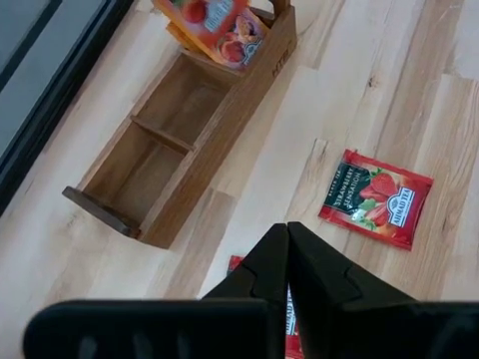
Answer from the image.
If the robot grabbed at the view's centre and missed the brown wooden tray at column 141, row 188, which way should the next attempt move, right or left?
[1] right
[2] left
[2]
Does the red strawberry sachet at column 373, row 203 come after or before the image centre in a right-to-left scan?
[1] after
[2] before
[2]
